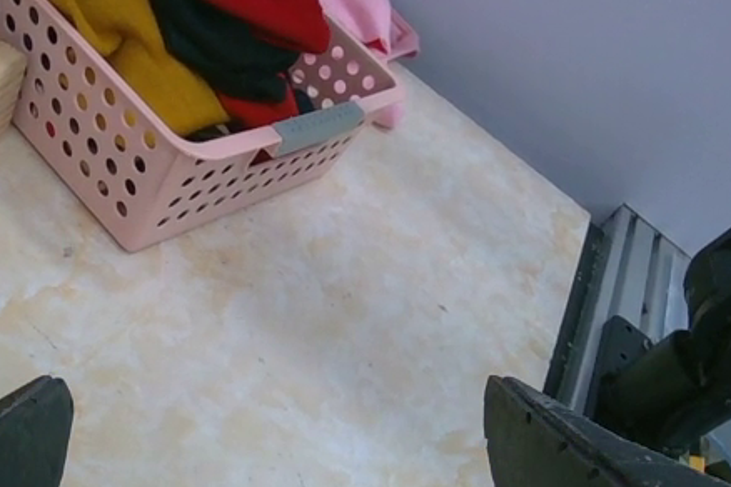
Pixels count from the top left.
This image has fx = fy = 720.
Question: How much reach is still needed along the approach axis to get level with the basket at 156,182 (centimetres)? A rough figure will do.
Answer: ~18 cm

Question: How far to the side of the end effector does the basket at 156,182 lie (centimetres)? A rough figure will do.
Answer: 6 cm to the left

